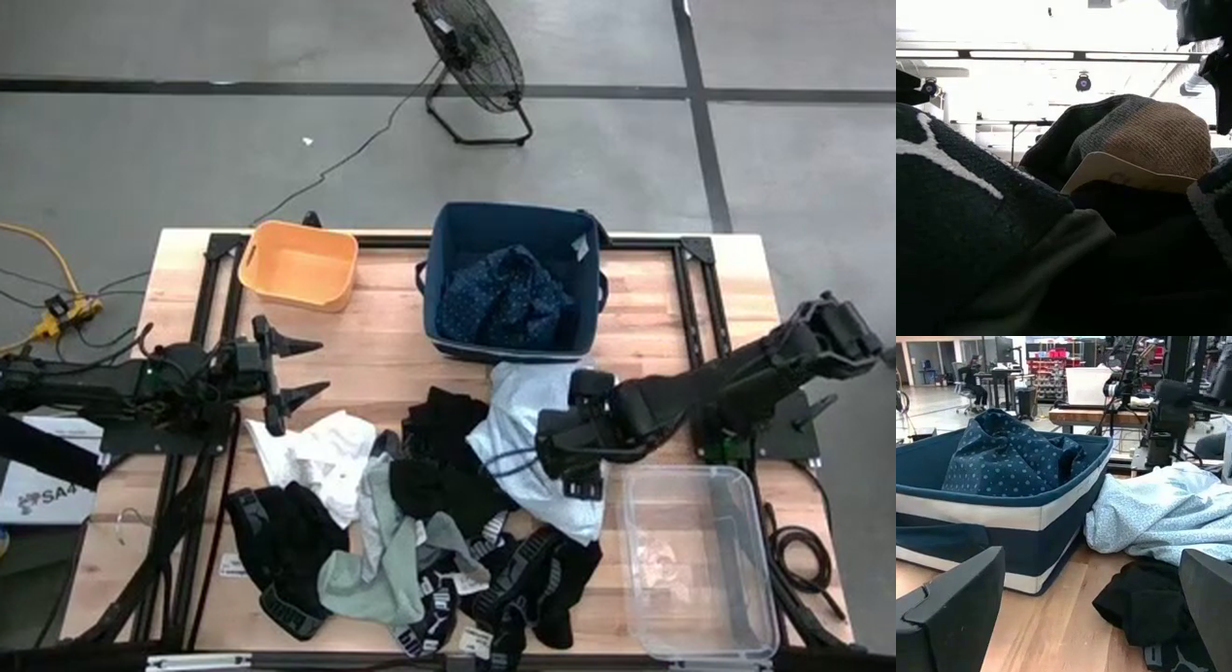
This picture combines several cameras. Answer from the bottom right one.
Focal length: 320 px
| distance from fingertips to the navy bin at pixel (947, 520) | 0.239 m |
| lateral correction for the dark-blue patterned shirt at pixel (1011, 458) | Left |
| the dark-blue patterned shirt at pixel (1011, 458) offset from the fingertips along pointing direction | 0.284 m |
